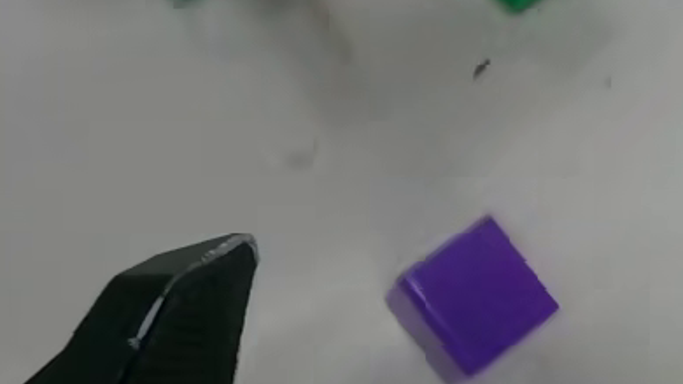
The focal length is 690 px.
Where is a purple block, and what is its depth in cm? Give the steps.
Location: (475, 295)
Opposite edges: (433, 251), (506, 352)
Size in the image = √((506 - 433)² + (352 - 251)²) = 125 px
Physical size ≈ 2.8 cm
Depth = focal length · physical size / size in the image = 690 · 2.8 / 125 = 15.5 cm
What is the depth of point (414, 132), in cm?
20.0
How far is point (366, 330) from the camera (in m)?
0.178
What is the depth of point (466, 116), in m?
0.204
